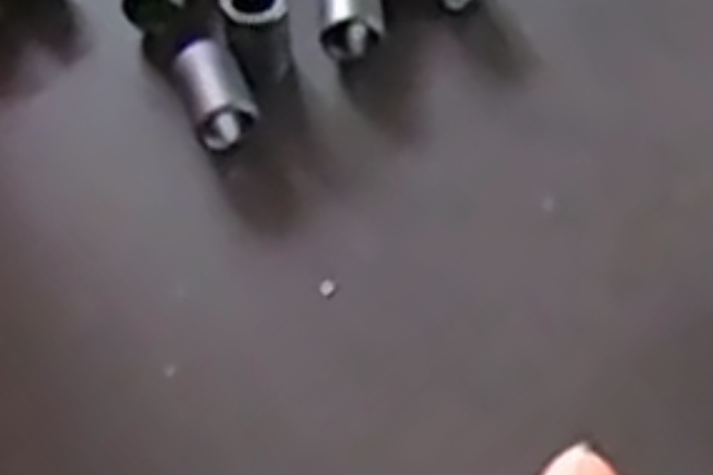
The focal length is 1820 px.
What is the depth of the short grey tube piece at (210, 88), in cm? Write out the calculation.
Edge pixels: (192, 40), (236, 147)
Physical size ≈ 2.5 cm
Size in the image = √((236 − 192)² + (147 − 40)²) = 116 px
Depth = focal length × physical size / size in the image = 1820 × 2.5 / 116 = 39.2 cm
